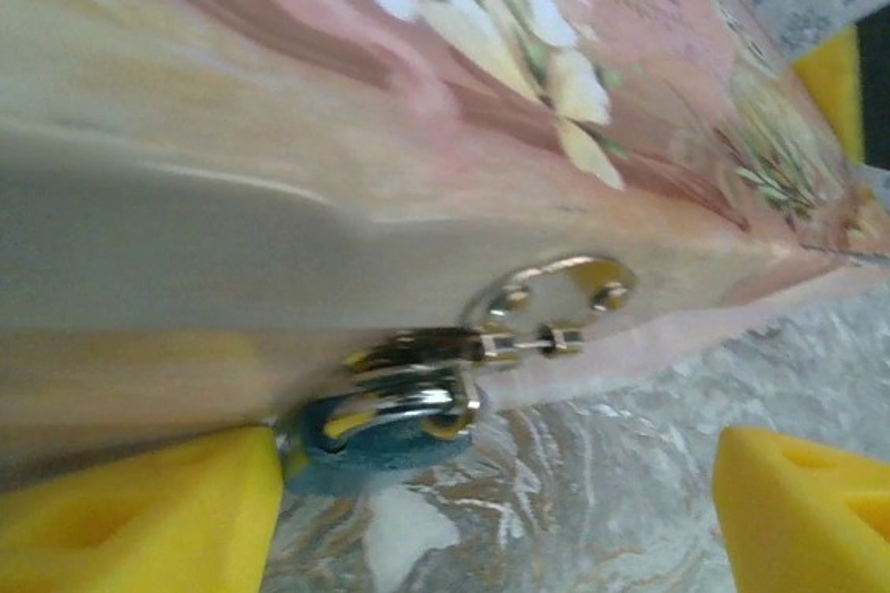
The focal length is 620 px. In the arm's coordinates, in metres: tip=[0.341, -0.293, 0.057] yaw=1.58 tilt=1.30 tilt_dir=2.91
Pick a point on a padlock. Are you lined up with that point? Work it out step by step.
Padlock: pixel (382, 418)
Going straight down, the gripper lands at: (349, 523)
Error right in the image: about -0.022 m (measured parallel to the ground, though from here the point appears right of the landing spot)
Error up in the image: about -0.003 m
Image right, in the arm's axes = (cos(yaw), sin(yaw)) = (cos(1.58), sin(1.58)) = (-0.009, 1.000)
Image up, in the arm's axes = (-sin(yaw), cos(yaw)) = (-1.000, -0.009)
Move = error right * image right + error up * image up = -0.022 * (-0.009, 1.000) + (-0.003) * (-1.000, -0.009) = (0.003, -0.022) m
New position = tip + move = (0.341, -0.293) + (0.003, -0.022) = (0.344, -0.315) m
Length of the move = sqrt(0.003^2 + (-0.022)^2) = 0.022 m
Lined up (within 0.02 m)? 0.022 >= 0.02, so no
